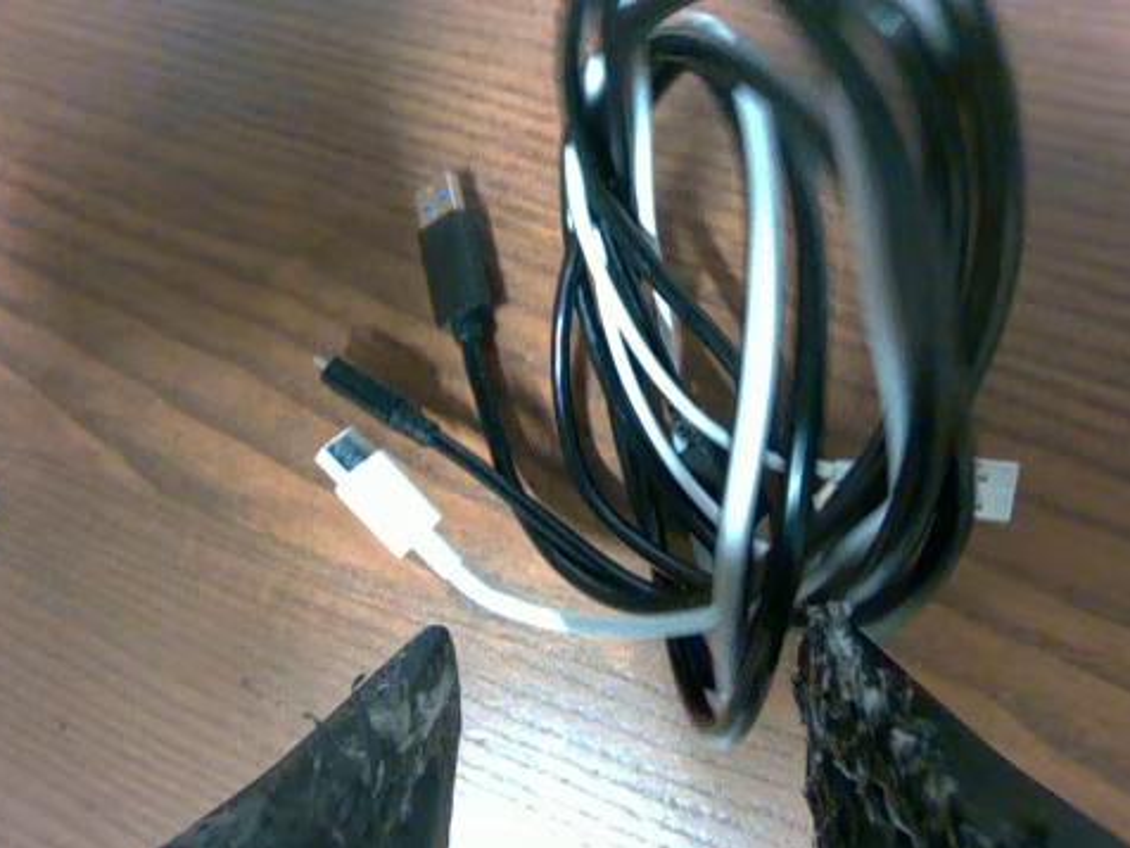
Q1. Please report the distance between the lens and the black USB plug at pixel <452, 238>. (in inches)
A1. Roughly 7 in.

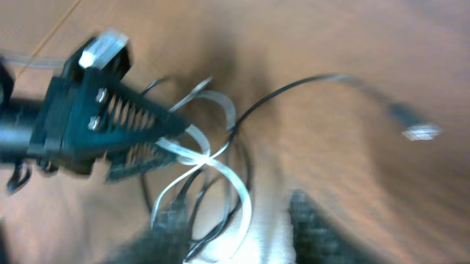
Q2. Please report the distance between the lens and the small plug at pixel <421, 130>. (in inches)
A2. Roughly 9 in.

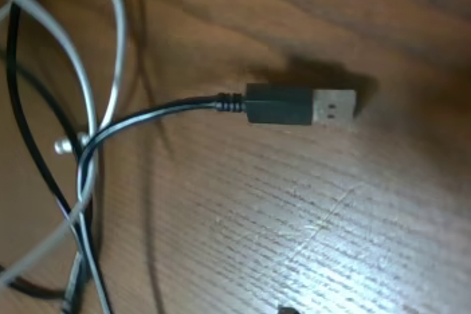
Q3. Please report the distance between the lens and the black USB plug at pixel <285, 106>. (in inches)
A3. Roughly 6 in.

